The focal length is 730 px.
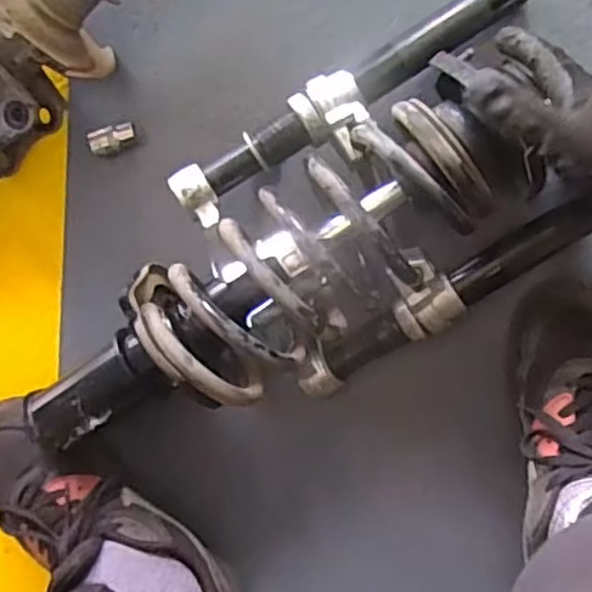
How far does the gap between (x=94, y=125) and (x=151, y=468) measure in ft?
1.00

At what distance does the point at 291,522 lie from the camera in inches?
24.92

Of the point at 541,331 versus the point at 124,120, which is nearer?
the point at 541,331

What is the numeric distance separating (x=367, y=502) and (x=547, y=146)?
0.34 meters

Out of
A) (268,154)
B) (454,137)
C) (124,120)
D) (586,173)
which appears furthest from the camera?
(124,120)

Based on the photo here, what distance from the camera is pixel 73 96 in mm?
631

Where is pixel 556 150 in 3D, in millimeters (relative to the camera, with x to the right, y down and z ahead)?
(157, -88, 434)

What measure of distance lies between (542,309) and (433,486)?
7.03 inches

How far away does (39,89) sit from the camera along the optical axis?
0.59m

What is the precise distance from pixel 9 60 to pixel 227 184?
0.19 metres

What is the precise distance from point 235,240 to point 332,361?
14.0 centimetres

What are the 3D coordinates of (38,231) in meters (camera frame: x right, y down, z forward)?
(-0.226, -0.056, 0.647)

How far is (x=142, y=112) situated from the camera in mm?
629

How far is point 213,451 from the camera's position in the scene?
2.122 feet

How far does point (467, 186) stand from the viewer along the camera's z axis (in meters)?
0.49

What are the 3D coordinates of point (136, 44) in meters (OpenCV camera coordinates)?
(-0.135, -0.214, 0.626)

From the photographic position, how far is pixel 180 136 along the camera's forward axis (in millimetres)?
632

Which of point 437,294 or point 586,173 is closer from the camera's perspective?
point 586,173

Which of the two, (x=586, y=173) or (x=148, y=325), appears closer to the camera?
(x=586, y=173)

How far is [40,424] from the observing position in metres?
0.57

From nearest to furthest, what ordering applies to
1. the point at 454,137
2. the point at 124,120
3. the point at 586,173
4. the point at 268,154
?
the point at 586,173, the point at 454,137, the point at 268,154, the point at 124,120

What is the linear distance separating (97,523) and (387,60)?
416 millimetres

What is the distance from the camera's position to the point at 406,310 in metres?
0.56
